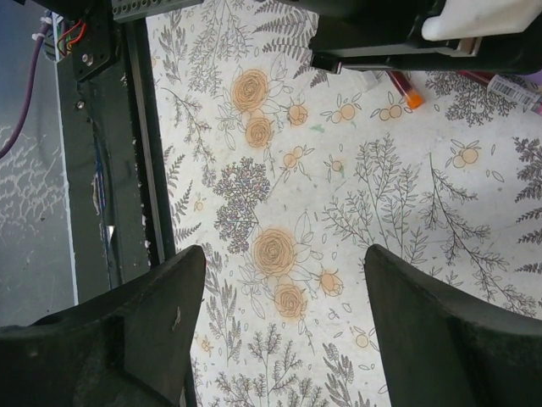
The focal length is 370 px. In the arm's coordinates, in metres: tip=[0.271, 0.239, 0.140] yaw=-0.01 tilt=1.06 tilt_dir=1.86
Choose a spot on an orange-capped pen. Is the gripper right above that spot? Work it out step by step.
Orange-capped pen: pixel (403, 86)
Spot straight below the gripper: (372, 250)
Gap right in the picture ≈ 0.029 m
Gap up in the picture ≈ 0.115 m
Picture right, in the arm's axes = (cos(yaw), sin(yaw)) = (cos(-0.01), sin(-0.01)) = (1.000, -0.010)
Picture up, in the arm's axes = (-sin(yaw), cos(yaw)) = (0.010, 1.000)
Move = gap right * picture right + gap up * picture up = 0.029 * (1.000, -0.010) + 0.115 * (0.010, 1.000) = (0.030, 0.115) m
New position = tip + move = (0.271, 0.239) + (0.030, 0.115) = (0.301, 0.354) m
Length of the move = sqrt(0.030^2 + 0.115^2) = 0.119 m
Lined up (within 0.02 m)? 0.119 >= 0.02, so no
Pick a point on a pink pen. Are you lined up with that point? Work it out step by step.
Pink pen: pixel (498, 85)
Spot straight below the gripper: (372, 250)
Gap right in the picture ≈ 0.087 m
Gap up in the picture ≈ 0.104 m
Picture right, in the arm's axes = (cos(yaw), sin(yaw)) = (cos(-0.01), sin(-0.01)) = (1.000, -0.010)
Picture up, in the arm's axes = (-sin(yaw), cos(yaw)) = (0.010, 1.000)
Move = gap right * picture right + gap up * picture up = 0.087 * (1.000, -0.010) + 0.104 * (0.010, 1.000) = (0.088, 0.103) m
New position = tip + move = (0.271, 0.239) + (0.088, 0.103) = (0.359, 0.342) m
Length of the move = sqrt(0.088^2 + 0.103^2) = 0.135 m
Lined up (within 0.02 m)? 0.135 >= 0.02, so no
